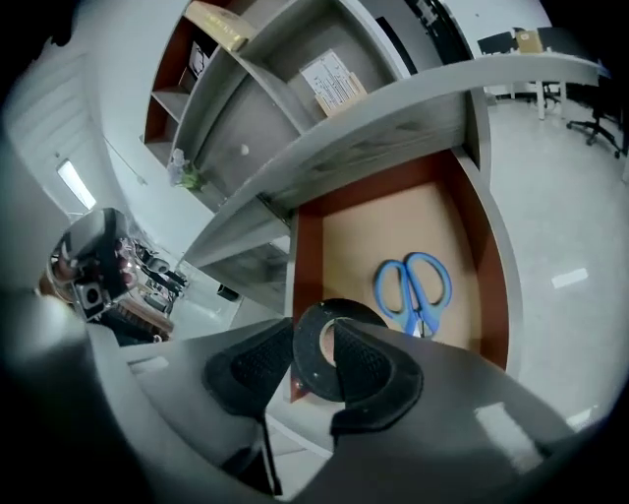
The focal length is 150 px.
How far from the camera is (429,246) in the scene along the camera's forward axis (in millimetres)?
124

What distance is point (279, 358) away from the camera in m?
0.081

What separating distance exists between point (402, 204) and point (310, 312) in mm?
152

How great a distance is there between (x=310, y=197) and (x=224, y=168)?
707 millimetres

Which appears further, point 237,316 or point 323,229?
point 237,316

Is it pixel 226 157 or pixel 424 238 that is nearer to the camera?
pixel 424 238

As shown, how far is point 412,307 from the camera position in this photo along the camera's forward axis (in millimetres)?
116

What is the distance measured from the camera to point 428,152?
0.091m

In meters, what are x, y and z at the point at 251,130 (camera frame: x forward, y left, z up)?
(0.449, 0.238, 0.434)

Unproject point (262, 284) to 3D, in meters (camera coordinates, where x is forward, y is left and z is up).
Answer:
(0.796, 0.291, -0.217)

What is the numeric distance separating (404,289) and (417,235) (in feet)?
0.187

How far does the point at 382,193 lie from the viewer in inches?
6.54

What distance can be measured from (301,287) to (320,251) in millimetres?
64

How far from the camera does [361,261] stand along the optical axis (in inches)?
6.60

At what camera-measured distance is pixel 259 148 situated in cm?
50.4

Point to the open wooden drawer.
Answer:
(496, 296)

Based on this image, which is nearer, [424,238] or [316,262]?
[424,238]

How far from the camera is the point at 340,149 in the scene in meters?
0.101
